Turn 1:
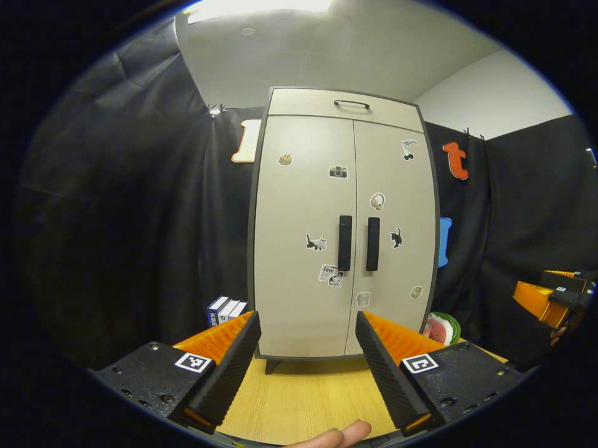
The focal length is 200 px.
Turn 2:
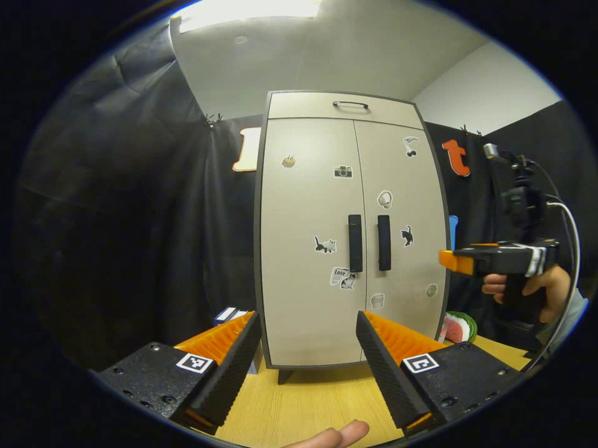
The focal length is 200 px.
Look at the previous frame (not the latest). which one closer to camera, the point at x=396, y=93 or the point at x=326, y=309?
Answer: The point at x=326, y=309.
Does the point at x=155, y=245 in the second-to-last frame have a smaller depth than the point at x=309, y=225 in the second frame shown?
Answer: No.
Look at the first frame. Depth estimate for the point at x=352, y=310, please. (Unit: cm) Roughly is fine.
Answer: Approximately 47 centimeters.
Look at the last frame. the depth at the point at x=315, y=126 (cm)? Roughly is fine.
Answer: Approximately 50 centimeters.
